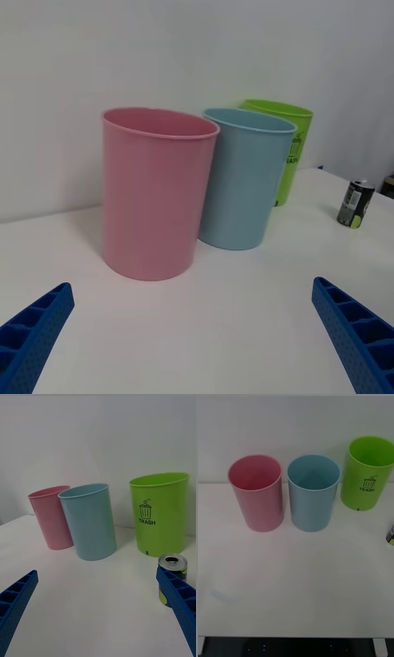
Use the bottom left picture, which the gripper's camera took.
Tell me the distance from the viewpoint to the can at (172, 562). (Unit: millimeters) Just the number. 310
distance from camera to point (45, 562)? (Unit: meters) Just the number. 0.572
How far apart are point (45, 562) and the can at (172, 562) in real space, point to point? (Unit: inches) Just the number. 16.7
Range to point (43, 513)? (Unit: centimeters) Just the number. 57.3
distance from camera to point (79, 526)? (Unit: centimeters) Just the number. 48.4
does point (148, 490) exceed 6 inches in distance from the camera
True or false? True
